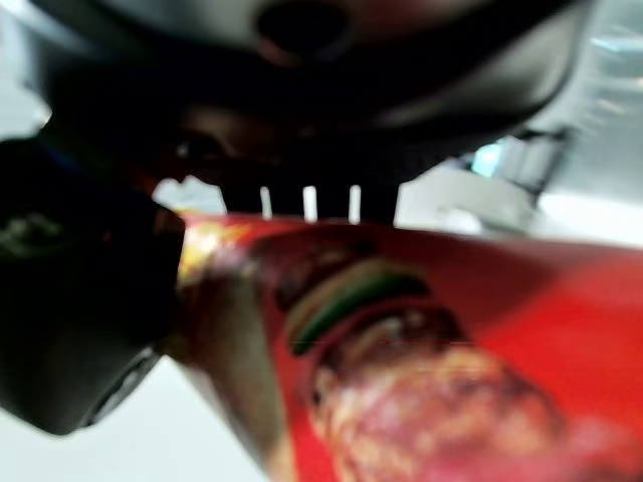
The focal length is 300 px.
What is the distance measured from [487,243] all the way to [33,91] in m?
0.097

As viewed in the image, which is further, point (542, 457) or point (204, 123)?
point (204, 123)

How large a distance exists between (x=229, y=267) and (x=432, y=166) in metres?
0.054

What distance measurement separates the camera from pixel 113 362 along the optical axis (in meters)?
0.069

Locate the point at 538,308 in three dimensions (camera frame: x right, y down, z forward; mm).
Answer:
(31, 8, 44)

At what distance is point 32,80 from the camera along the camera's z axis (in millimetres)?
62

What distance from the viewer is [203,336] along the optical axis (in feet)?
0.229

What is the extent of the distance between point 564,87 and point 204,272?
0.297 ft

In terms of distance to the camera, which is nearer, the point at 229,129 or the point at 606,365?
the point at 606,365

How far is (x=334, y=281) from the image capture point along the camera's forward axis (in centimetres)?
5.6

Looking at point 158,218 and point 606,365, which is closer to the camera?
point 606,365

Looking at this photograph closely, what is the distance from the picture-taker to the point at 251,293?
64mm

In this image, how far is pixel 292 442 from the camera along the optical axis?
0.049 m

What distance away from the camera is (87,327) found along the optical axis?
6.3cm

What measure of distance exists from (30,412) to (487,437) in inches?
3.44

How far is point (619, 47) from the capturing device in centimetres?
27.7

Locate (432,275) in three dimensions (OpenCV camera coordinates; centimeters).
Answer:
(1.9, 0.4, 5.2)

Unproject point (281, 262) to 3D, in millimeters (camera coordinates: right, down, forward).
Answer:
(-8, 2, 64)

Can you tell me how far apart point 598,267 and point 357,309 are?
0.038 metres

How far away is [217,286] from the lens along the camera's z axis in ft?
0.235
